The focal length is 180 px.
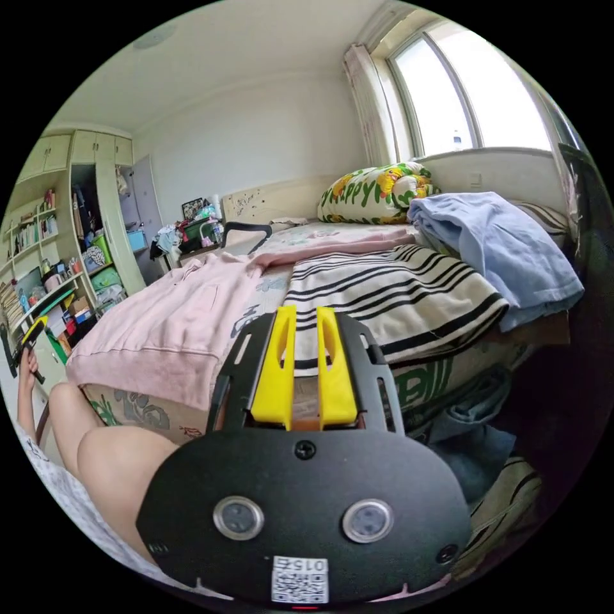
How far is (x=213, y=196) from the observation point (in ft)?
6.16

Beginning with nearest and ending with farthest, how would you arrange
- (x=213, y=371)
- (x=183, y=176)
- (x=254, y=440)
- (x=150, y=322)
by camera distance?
(x=254, y=440)
(x=213, y=371)
(x=150, y=322)
(x=183, y=176)

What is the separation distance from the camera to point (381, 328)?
0.22m

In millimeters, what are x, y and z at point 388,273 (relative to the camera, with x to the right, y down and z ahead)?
(128, -60, 268)

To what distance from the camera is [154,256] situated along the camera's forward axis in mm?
1646

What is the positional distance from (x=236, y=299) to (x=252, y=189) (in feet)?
7.41

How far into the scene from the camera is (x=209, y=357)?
220 mm

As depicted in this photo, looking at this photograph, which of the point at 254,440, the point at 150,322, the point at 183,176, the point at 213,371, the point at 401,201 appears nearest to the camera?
the point at 254,440

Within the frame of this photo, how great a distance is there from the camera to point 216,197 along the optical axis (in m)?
1.90

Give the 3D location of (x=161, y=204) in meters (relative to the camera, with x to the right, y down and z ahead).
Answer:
(-2.127, -1.538, 1.823)

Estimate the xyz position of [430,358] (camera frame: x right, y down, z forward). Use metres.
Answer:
(0.158, 0.061, 0.198)

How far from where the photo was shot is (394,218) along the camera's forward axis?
105.4 centimetres

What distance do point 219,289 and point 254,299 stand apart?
11.5cm

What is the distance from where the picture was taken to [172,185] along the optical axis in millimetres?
1736

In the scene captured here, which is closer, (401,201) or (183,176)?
(401,201)

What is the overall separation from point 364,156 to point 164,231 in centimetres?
268.9

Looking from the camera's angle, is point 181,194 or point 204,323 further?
point 181,194

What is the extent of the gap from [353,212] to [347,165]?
127.0 centimetres

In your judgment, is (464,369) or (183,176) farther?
(183,176)

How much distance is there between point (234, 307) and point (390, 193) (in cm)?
118.9

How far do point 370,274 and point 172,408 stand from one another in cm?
40.5

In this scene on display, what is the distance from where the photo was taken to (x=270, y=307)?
317mm

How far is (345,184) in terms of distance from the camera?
1.28 metres
